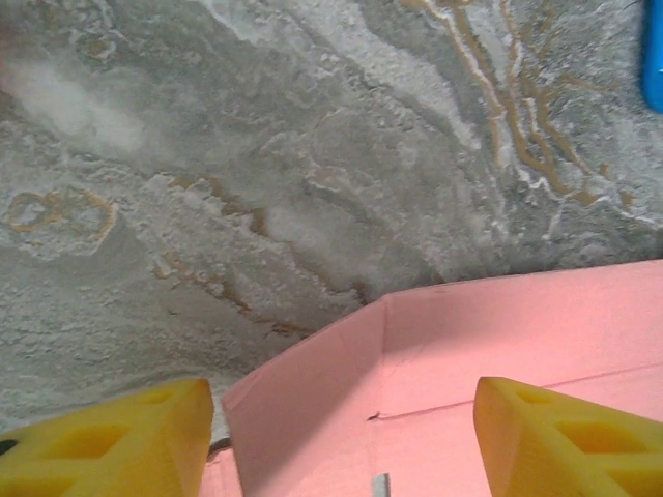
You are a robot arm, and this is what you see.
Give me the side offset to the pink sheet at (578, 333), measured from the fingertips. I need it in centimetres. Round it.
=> right by 7
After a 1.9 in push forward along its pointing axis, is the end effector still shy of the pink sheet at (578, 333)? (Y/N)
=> N
